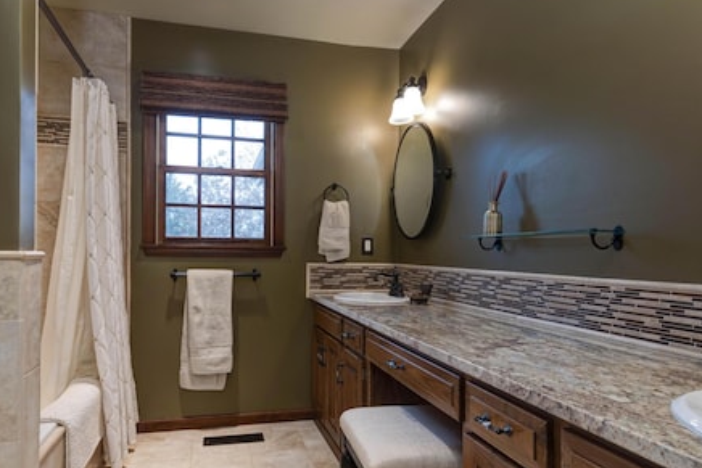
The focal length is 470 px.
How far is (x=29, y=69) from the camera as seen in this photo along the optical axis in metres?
1.39

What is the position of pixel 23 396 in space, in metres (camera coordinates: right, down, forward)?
(-0.91, 0.45, 1.29)

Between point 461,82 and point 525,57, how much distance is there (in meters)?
0.54

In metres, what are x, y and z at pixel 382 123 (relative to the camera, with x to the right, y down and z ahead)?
(0.22, -0.77, 3.26)

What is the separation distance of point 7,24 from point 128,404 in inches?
73.2

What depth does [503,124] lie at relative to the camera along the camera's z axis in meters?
2.06

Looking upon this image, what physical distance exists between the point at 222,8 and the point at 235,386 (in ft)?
7.53

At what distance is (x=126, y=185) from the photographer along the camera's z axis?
279 centimetres

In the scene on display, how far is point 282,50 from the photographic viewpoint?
3.11 m

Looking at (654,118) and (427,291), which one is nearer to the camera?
(654,118)

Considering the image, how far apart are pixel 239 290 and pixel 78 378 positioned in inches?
39.8

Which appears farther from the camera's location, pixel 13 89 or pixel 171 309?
pixel 171 309

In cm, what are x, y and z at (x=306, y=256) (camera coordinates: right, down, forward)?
(-29, 15, 309)

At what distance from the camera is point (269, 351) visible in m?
3.02

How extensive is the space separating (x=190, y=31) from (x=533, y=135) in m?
2.22

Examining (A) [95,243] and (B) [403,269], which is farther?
(B) [403,269]

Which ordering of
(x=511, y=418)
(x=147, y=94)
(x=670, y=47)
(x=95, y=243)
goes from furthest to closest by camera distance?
(x=147, y=94)
(x=95, y=243)
(x=670, y=47)
(x=511, y=418)

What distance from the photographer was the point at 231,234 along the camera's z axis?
9.82ft

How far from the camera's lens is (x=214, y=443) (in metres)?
2.67

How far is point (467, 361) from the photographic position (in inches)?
45.1

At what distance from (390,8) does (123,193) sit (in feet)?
6.25

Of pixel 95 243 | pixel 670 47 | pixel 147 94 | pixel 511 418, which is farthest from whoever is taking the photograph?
pixel 147 94

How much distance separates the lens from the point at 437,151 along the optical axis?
2646 millimetres
